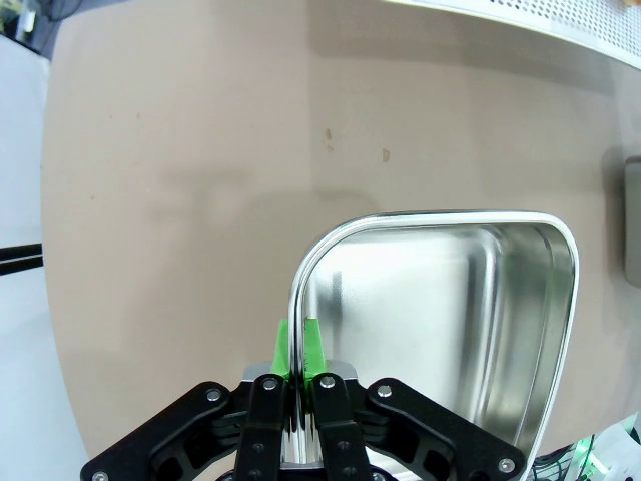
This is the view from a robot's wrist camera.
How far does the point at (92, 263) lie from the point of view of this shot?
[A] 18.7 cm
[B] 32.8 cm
B
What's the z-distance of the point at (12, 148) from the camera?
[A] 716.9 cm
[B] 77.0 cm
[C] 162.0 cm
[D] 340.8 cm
B
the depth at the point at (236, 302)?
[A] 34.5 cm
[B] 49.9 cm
A
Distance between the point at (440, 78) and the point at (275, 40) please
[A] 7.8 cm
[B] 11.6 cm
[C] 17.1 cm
C
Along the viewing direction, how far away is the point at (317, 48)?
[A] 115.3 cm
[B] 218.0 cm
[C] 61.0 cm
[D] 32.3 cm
D
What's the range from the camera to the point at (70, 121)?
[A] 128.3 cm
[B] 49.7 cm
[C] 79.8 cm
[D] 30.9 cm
D
